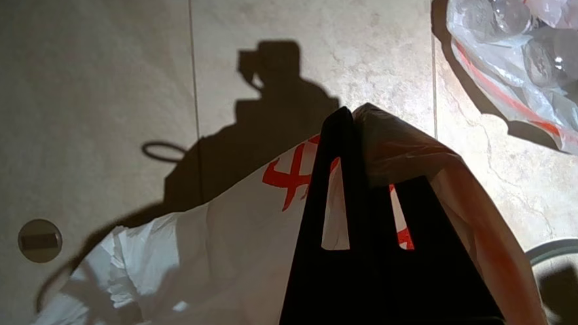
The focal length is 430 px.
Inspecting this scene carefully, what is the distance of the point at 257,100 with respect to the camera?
1.781 ft

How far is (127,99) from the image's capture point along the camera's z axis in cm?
55.9

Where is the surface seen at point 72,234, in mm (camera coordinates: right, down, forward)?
(-285, 94, 586)

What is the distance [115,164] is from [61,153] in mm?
73

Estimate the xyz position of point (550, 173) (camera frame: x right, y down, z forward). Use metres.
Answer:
(0.331, 0.015, 0.518)

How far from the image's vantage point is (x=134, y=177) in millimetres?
569

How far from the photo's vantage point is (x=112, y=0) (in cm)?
54.8

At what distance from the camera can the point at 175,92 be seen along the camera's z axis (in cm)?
55.2

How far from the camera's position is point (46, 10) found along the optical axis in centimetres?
55.8

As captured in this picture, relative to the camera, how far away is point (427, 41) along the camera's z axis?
20.29 inches

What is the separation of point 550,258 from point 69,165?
0.634m

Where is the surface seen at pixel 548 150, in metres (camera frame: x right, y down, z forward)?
(0.328, -0.015, 0.515)

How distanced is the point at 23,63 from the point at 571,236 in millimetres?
739

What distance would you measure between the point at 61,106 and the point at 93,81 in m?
0.053

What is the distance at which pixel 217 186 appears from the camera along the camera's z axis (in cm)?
56.1

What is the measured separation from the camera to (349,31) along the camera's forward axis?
1.716ft

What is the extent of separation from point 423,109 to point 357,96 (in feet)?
0.279

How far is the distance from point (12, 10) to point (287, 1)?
35.6 cm
